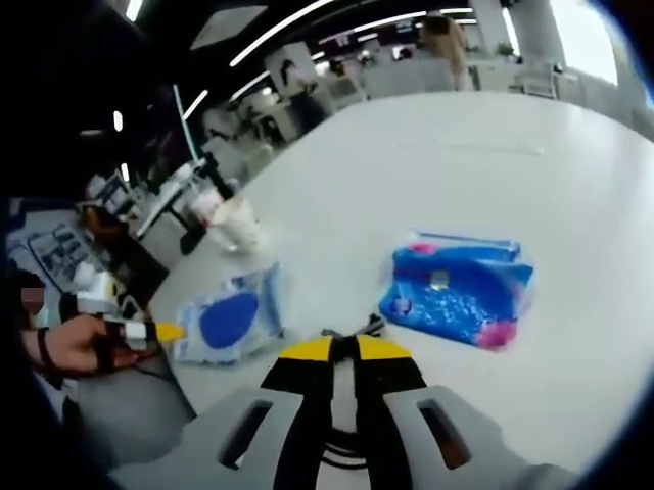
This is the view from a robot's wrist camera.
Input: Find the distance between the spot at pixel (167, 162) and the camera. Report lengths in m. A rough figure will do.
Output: 0.55 metres
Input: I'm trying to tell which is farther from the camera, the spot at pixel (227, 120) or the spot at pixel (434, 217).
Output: The spot at pixel (227, 120)
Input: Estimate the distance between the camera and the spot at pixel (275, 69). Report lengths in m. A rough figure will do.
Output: 2.84 metres
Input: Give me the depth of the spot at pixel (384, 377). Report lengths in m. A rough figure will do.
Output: 0.07 metres
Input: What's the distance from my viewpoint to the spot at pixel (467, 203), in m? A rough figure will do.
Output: 0.24 metres
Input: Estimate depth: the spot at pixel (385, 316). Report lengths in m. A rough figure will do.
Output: 0.19 metres
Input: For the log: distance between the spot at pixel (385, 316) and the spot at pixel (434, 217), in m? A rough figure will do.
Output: 0.14 metres
